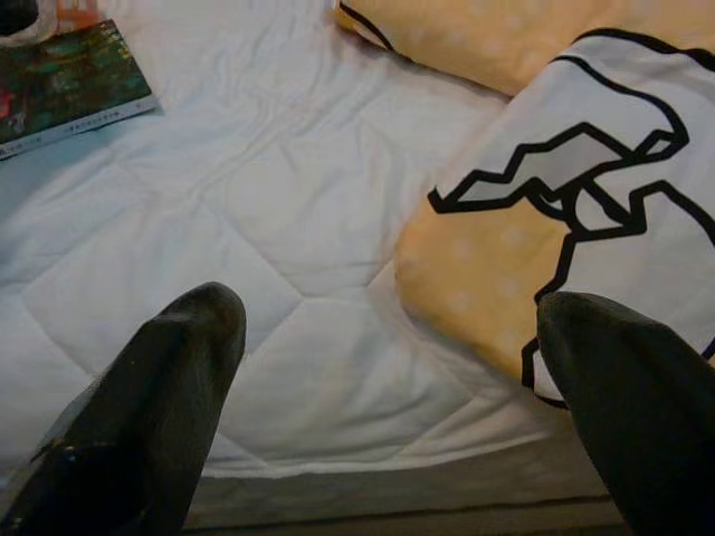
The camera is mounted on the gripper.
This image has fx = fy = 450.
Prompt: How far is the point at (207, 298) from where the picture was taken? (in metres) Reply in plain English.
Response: Estimated at 0.091 meters.

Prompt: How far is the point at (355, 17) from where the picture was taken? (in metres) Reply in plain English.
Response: Estimated at 0.337 meters.

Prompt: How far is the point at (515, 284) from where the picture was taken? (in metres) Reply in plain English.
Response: Estimated at 0.232 meters.

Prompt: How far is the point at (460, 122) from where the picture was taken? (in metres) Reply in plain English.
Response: Estimated at 0.293 meters.

